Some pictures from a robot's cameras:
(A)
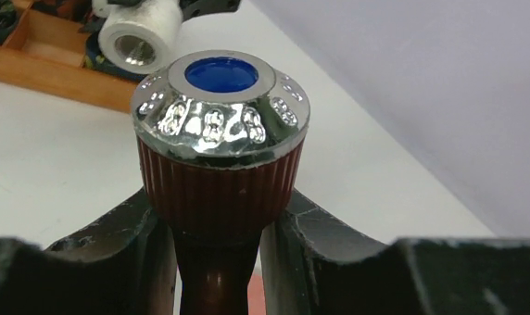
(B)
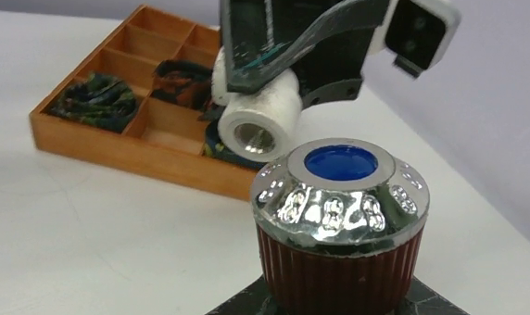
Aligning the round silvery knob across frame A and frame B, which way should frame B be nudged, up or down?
up

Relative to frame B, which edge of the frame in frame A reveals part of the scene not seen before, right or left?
right

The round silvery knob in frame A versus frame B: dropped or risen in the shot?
risen

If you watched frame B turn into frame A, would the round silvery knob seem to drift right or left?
left

